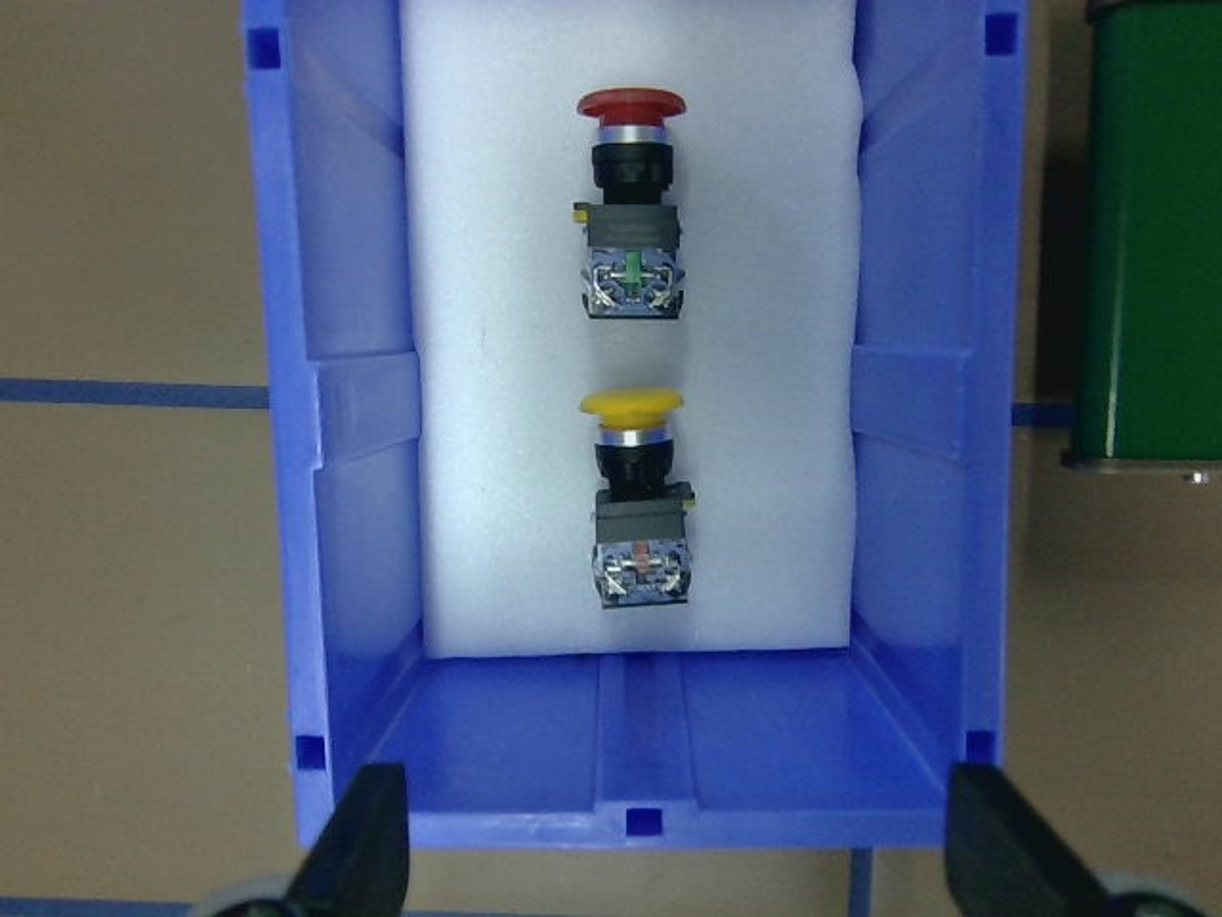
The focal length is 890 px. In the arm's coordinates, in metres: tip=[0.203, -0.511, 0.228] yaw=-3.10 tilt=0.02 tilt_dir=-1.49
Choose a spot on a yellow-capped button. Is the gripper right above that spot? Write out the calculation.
Yellow-capped button: pixel (625, 409)
Where the gripper would land: (653, 575)
Gap right in the picture ≈ -0.009 m
Gap up in the picture ≈ 0.060 m
Picture right, in the arm's axes = (cos(yaw), sin(yaw)) = (cos(-3.10), sin(-3.10)) = (-0.999, -0.042)
Picture up, in the arm's axes = (-sin(yaw), cos(yaw)) = (0.042, -0.999)
Move = gap right × picture right + gap up × picture up = -0.009 × (-0.999, -0.042) + 0.060 × (0.042, -0.999) = (0.012, -0.060) m
Target = tip + move = (0.203, -0.511) + (0.012, -0.060) = (0.215, -0.571) m
Distance to move = √(0.012² + (-0.060)²) = 0.061 m
Lined up (within 0.02 m)? 0.061 ≥ 0.02, so no
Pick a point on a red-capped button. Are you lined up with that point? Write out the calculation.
Red-capped button: pixel (617, 106)
Where the gripper would land: (653, 575)
Gap right in the picture ≈ -0.010 m
Gap up in the picture ≈ 0.165 m
Picture right, in the arm's axes = (cos(yaw), sin(yaw)) = (cos(-3.10), sin(-3.10)) = (-0.999, -0.042)
Picture up, in the arm's axes = (-sin(yaw), cos(yaw)) = (0.042, -0.999)
Move = gap right × picture right + gap up × picture up = -0.010 × (-0.999, -0.042) + 0.165 × (0.042, -0.999) = (0.017, -0.164) m
Target = tip + move = (0.203, -0.511) + (0.017, -0.164) = (0.220, -0.675) m
Distance to move = √(0.017² + (-0.164)²) = 0.165 m
Lined up (within 0.02 m)? 0.165 ≥ 0.02, so no
